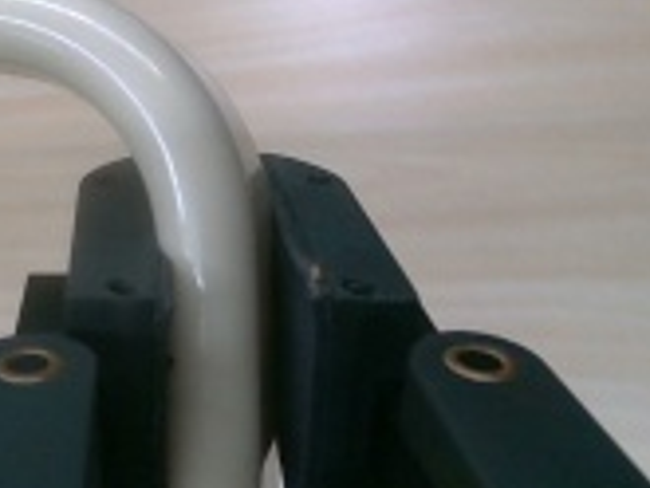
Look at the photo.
**Question:** How far back from the lens is pixel (175, 120)? Answer in a sentence.
**Answer:** Pixel (175, 120) lies at roughly 8.5 cm from the camera.

**Question:** What distance is pixel (128, 194) from the camera at? Answer in a sentence.
**Answer:** Pixel (128, 194) is at a depth of 9.3 cm.

**Question:** What depth would a depth sensor at the camera report for pixel (210, 289)? Answer in a sentence.
**Answer:** The photo places pixel (210, 289) at a depth of 8.3 cm.

